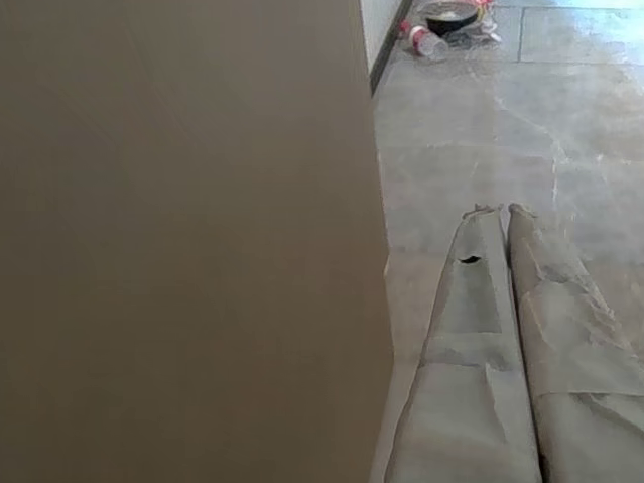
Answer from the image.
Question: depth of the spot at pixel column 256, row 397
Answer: 47.0 centimeters

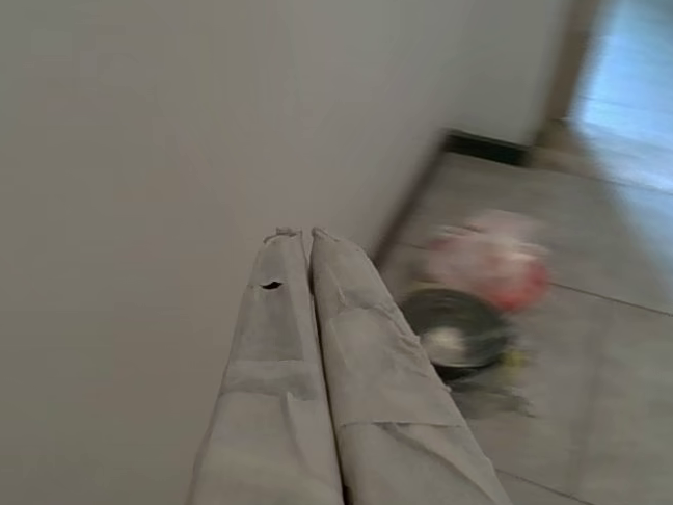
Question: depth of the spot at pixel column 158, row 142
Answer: 45.7 centimeters

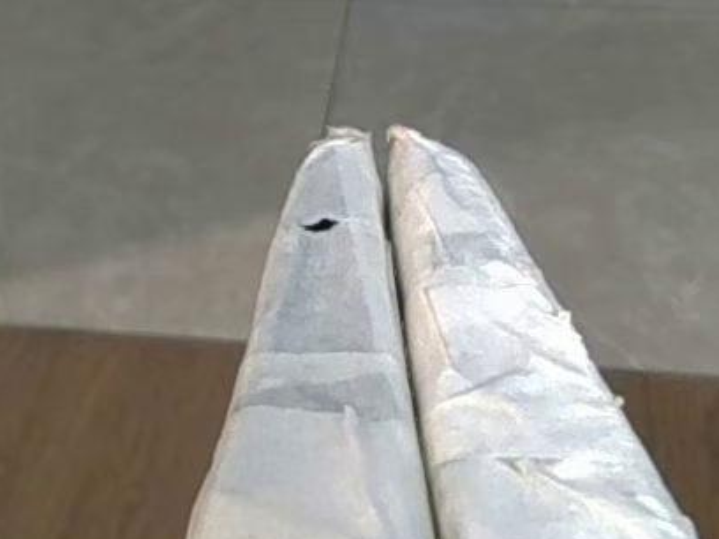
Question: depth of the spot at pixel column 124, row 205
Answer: 116.5 centimeters

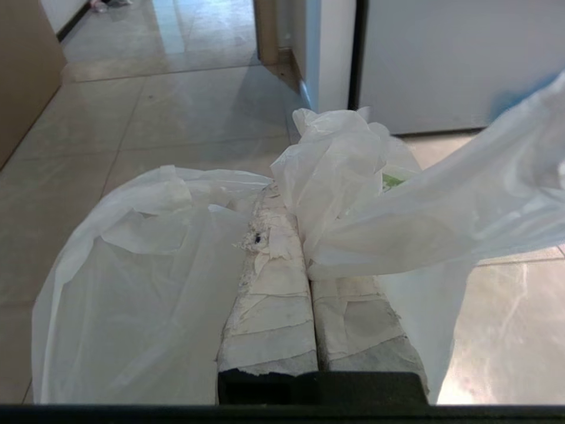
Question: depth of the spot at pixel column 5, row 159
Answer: 128.1 centimeters

